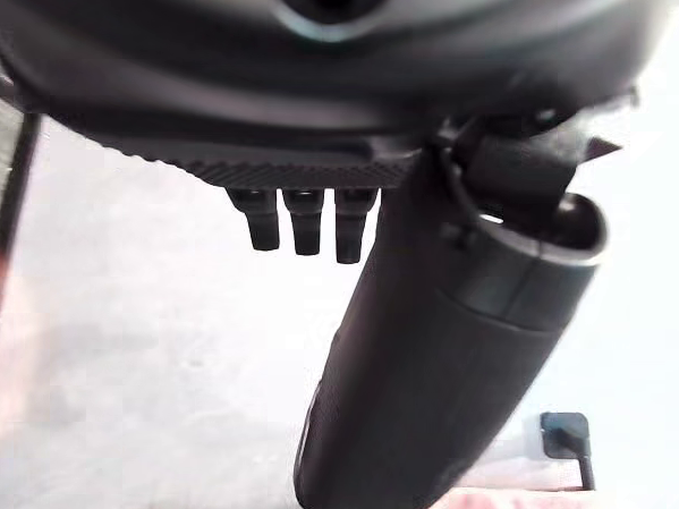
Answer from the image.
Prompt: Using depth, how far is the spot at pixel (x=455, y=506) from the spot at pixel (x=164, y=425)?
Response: 49.9 centimetres

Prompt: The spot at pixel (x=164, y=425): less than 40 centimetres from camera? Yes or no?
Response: no

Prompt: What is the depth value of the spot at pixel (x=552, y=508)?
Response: 42.0 centimetres

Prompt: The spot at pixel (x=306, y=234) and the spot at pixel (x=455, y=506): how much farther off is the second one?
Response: 27.3 centimetres

